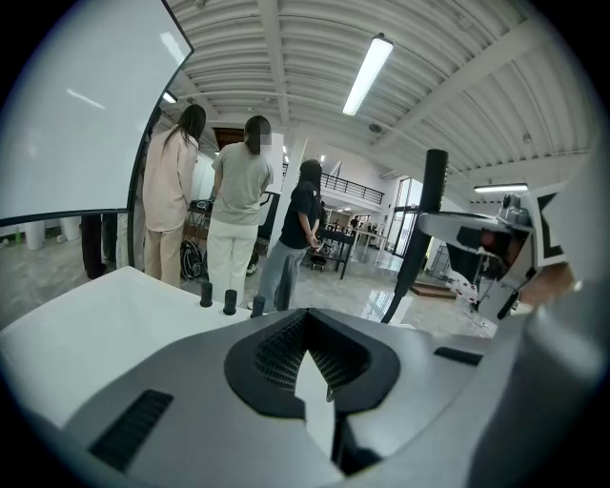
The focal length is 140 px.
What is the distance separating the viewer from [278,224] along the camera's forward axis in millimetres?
2727

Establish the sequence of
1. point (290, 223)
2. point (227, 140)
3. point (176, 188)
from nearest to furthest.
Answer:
1. point (176, 188)
2. point (290, 223)
3. point (227, 140)

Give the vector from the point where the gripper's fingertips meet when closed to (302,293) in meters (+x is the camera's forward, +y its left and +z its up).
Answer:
(1.723, 0.034, -0.631)

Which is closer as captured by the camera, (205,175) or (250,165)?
(250,165)

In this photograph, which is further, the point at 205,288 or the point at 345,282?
the point at 345,282

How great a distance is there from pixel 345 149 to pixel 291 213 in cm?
240.6

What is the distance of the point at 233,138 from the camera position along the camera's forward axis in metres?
2.946

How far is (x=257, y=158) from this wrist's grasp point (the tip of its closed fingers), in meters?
0.961

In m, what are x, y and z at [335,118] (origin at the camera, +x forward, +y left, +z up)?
(2.069, -0.542, 2.189)

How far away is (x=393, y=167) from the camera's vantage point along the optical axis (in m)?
2.597

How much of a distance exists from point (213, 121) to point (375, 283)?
193.35 inches

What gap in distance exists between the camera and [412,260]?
172 millimetres

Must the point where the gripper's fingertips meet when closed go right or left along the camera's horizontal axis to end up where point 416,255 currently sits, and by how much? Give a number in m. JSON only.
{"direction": "right", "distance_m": 0.145}

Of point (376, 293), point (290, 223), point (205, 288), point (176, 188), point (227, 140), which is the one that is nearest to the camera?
point (205, 288)

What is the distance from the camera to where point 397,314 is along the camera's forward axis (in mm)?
1741

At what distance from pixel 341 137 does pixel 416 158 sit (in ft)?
5.426

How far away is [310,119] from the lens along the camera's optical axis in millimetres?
2252

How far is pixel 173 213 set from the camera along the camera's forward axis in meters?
0.721

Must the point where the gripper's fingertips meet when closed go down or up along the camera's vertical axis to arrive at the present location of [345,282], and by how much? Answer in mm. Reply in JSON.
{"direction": "down", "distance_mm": 691}

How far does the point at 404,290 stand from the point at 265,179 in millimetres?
988

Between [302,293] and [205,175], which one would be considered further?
[205,175]

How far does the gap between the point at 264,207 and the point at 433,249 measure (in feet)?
17.918

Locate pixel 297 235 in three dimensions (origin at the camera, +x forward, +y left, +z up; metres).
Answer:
(1.140, 0.054, 0.044)

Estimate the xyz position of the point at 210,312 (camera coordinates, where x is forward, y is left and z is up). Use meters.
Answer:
(0.419, 0.329, -0.247)

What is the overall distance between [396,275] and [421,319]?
1.523 metres

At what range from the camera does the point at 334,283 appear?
234.1 cm

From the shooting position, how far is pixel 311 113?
208.0 cm
